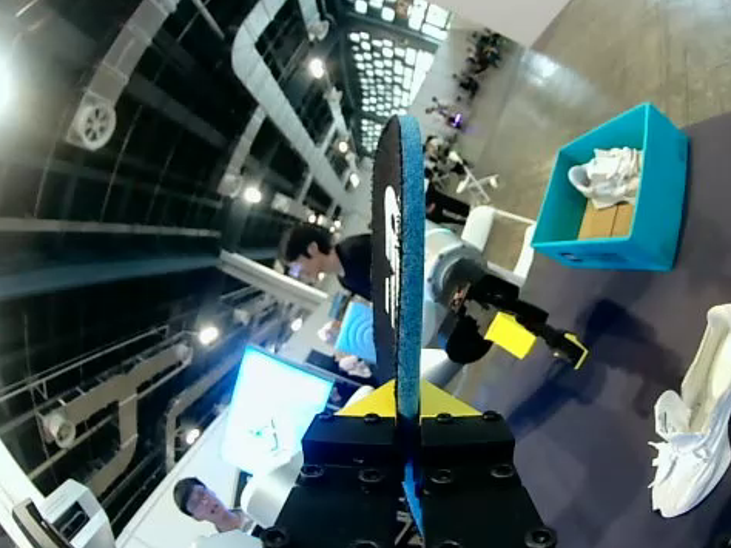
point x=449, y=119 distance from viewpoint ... 6.87 m
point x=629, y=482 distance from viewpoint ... 0.30 m
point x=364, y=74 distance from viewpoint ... 7.06 m
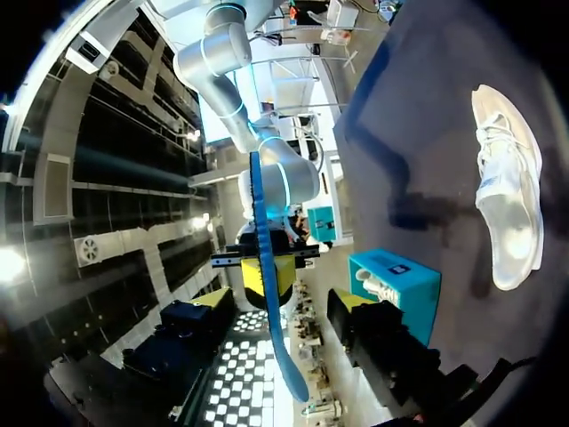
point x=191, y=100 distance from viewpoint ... 6.69 m
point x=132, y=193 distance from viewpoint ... 4.28 m
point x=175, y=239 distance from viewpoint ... 6.24 m
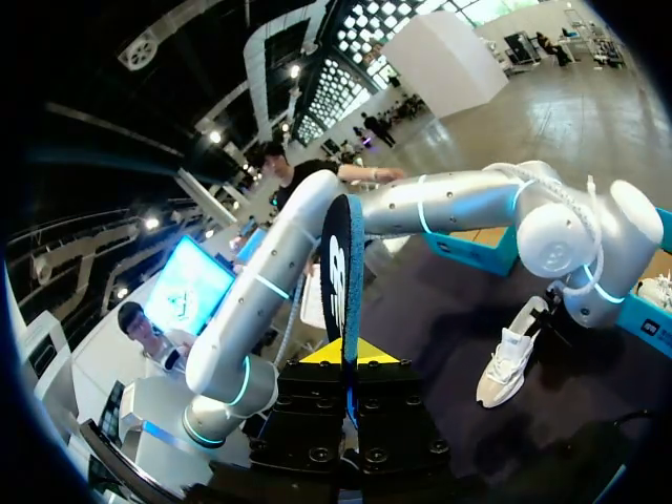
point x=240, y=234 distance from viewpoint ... 3.23 m
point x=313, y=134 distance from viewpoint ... 6.61 m
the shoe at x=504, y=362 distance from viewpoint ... 0.35 m
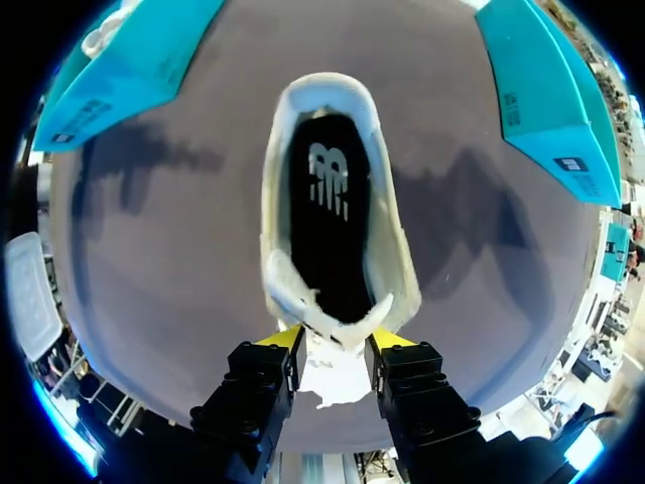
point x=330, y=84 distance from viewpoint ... 0.07 m
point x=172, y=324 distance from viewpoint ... 0.21 m
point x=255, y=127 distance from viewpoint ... 0.17 m
